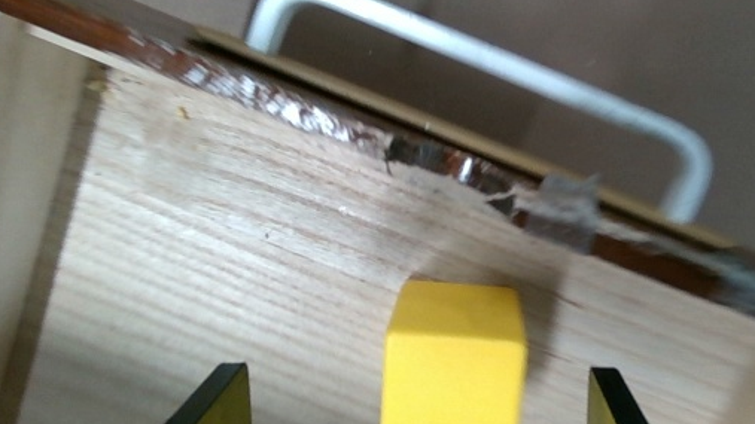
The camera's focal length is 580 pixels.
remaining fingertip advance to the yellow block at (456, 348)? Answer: 2.9 cm
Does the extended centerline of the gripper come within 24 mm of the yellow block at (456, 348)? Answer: yes
